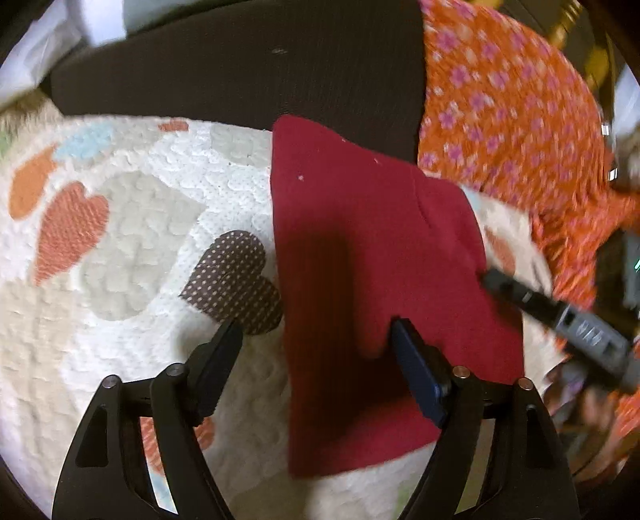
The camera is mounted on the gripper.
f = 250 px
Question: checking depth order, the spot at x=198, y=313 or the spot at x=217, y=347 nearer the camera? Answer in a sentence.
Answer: Looking at the spot at x=198, y=313 and the spot at x=217, y=347, the camera sits closer to the spot at x=217, y=347.

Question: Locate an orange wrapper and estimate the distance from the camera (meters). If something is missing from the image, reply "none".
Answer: none

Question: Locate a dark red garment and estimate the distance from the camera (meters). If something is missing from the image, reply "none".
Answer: x=372, y=256, 0.143 meters

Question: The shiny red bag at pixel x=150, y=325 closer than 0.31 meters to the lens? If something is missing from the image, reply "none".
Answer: none

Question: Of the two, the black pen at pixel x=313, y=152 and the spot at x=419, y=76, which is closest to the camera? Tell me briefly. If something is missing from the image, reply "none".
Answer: none

